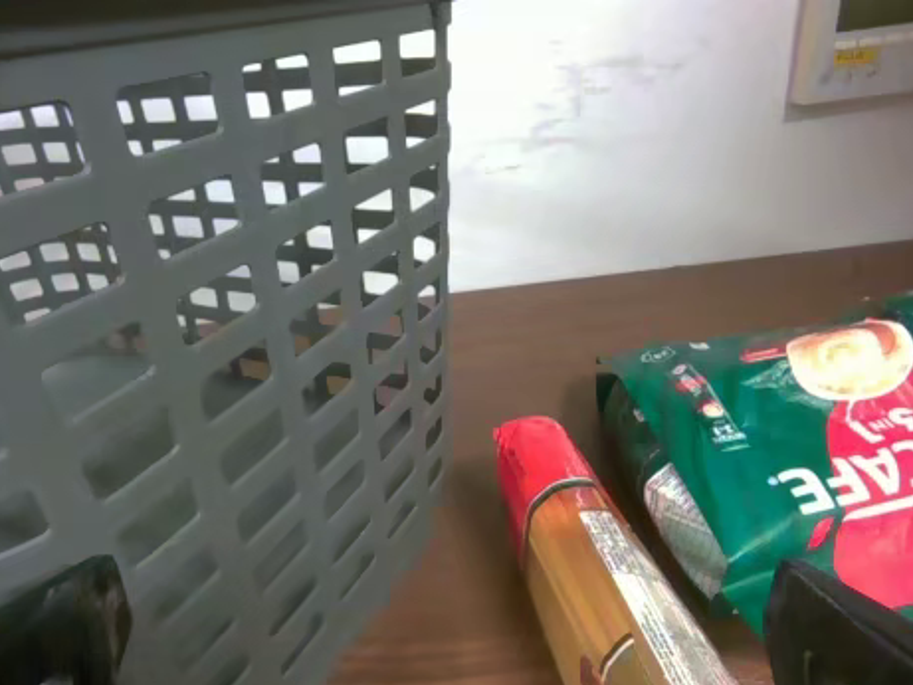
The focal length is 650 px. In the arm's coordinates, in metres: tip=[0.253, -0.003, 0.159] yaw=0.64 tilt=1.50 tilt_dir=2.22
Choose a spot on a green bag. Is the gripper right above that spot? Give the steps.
Green bag: at (860, 444)
Going straight down, the gripper lands: below the image
Error right in the image: about 0.169 m
Error up in the image: about 0.161 m
Image right, in the arm's axes = (cos(yaw), sin(yaw)) = (cos(0.64), sin(0.64)) = (0.802, 0.597)
Image up, in the arm's axes = (-sin(yaw), cos(yaw)) = (-0.597, 0.802)
Move = error right * image right + error up * image up = 0.169 * (0.802, 0.597) + 0.161 * (-0.597, 0.802) = (0.039, 0.230) m
New position = tip + move = (0.253, -0.003) + (0.039, 0.230) = (0.292, 0.227) m
Distance to move = sqrt(0.039^2 + 0.230^2) = 0.233 m
Lined up (within 0.02 m)? 0.233 >= 0.02, so no
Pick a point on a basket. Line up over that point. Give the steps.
Basket: at (133, 204)
Going straight down, the gripper lands: below the image
Error right in the image: about -0.060 m
Error up in the image: about 0.061 m
Image right, in the arm's axes = (cos(yaw), sin(yaw)) = (cos(0.64), sin(0.64)) = (0.802, 0.597)
Image up, in the arm's axes = (-sin(yaw), cos(yaw)) = (-0.597, 0.802)
Move = error right * image right + error up * image up = -0.060 * (0.802, 0.597) + 0.061 * (-0.597, 0.802) = (-0.085, 0.013) m
New position = tip + move = (0.253, -0.003) + (-0.085, 0.013) = (0.168, 0.010) m
Distance to move = sqrt((-0.085)^2 + 0.013^2) = 0.086 m
Lined up before the move (within 0.02 m)? 0.086 >= 0.02, so no
